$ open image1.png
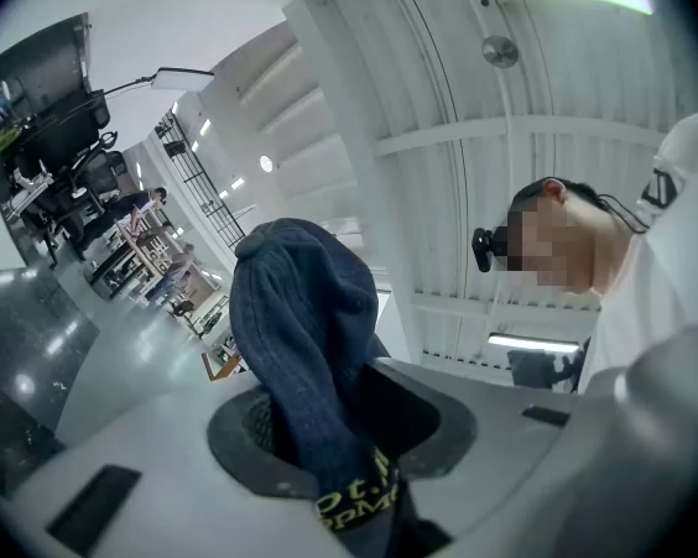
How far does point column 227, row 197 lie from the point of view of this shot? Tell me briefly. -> Estimated at 5.69 m.
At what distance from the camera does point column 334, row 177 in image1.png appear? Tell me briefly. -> Roughly 5.44 m from the viewpoint.
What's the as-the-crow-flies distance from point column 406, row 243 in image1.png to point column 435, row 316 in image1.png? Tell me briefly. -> 1.46 m
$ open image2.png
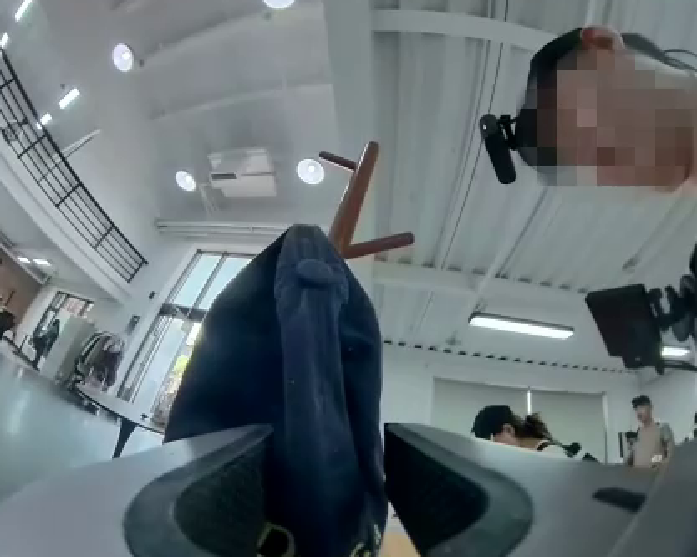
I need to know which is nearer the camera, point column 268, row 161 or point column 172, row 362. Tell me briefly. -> Point column 172, row 362, by the look of it.
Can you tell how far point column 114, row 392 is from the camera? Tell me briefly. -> 3.36 m.
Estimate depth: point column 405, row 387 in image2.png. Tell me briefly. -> Close to 3.84 m.
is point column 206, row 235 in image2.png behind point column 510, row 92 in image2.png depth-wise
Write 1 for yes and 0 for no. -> 1
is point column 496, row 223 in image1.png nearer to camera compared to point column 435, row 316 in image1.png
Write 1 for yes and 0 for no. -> 1
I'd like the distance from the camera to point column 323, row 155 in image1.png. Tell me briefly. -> Point column 323, row 155 in image1.png sits about 5.03 m away.
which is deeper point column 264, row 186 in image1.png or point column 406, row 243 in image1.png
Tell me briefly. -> Point column 264, row 186 in image1.png, I'd say.
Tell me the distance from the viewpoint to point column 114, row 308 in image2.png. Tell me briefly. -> 4.44 m, roughly.
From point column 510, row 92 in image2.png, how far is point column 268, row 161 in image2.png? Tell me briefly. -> I'd say 4.49 m.
